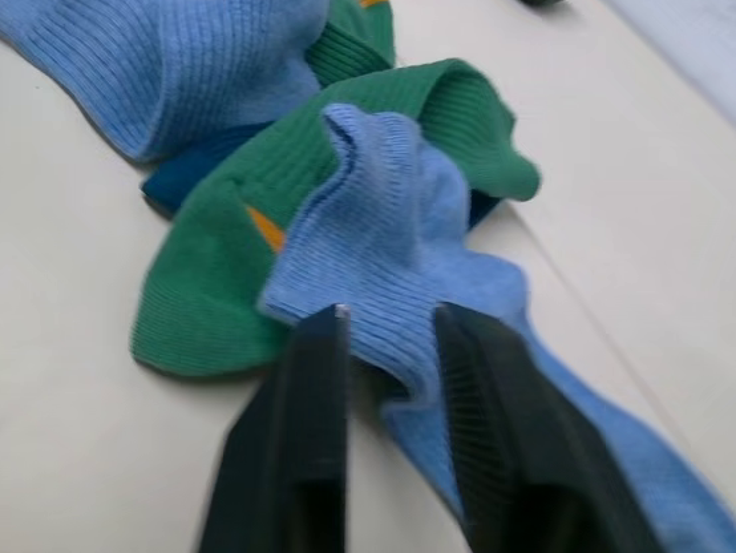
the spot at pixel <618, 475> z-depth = 6 centimetres
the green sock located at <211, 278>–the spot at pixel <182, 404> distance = 3 centimetres
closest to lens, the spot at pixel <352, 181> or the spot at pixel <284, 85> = the spot at pixel <352, 181>
